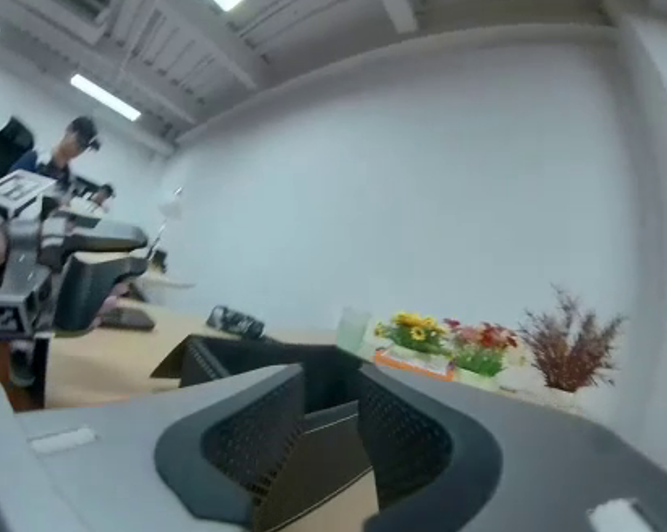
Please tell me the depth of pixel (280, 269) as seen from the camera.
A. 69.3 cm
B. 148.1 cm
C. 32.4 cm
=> B
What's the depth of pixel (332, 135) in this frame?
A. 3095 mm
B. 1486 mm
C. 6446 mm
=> B
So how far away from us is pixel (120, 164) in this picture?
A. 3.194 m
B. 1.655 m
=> A
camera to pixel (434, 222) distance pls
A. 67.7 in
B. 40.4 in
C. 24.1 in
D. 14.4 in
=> B
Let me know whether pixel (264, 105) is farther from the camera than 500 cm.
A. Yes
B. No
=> B
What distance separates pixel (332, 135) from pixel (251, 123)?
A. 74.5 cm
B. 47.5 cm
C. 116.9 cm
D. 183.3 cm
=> C
